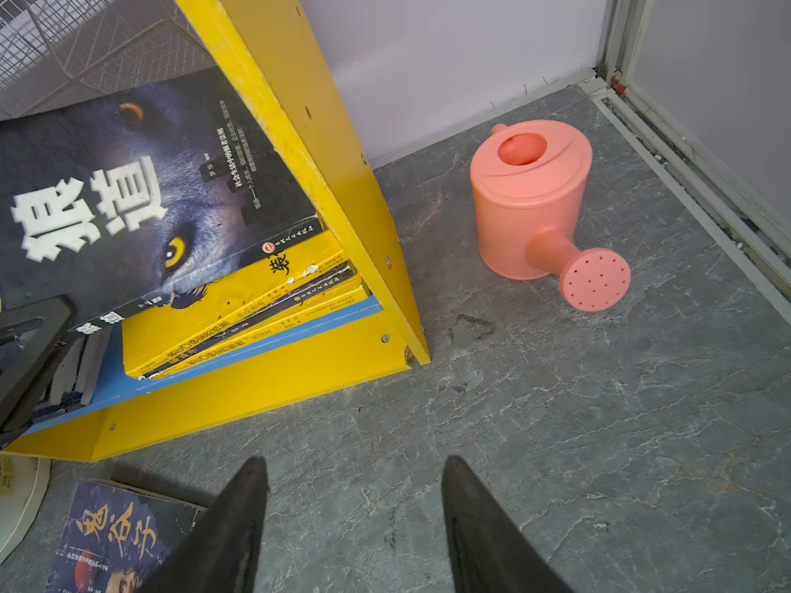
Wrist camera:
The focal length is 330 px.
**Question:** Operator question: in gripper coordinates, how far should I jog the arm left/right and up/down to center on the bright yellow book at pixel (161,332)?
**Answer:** To center the bright yellow book at pixel (161,332) on the tool axis, the gripper moves 153 mm to the left and 66 mm down.

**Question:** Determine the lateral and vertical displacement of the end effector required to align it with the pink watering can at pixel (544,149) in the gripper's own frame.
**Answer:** The sideways and vertical offset from the gripper's axis to the pink watering can at pixel (544,149) is 175 mm to the right and 55 mm up.

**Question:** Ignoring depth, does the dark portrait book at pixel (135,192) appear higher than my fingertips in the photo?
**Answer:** Yes.

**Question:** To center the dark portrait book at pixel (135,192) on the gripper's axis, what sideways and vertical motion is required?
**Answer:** Go 145 mm to the left and 39 mm up.

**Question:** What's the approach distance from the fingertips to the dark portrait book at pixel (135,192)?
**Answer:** 170 mm from the fingertips.

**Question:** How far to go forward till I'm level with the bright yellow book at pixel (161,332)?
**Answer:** The bright yellow book at pixel (161,332): 167 mm.

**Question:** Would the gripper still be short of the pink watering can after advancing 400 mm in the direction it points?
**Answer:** no

